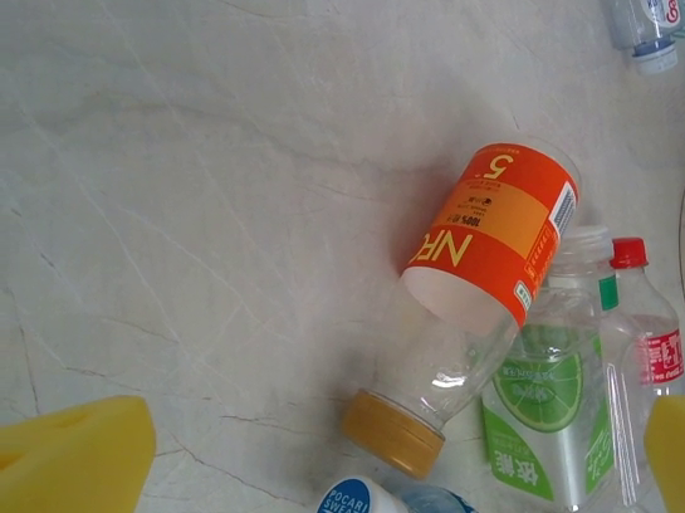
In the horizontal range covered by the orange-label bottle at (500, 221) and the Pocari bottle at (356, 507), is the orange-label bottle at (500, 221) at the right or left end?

right

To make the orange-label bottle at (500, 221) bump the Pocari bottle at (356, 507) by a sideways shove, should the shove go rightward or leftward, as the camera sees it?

leftward

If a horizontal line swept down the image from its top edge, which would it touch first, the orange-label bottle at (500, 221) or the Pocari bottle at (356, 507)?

the orange-label bottle

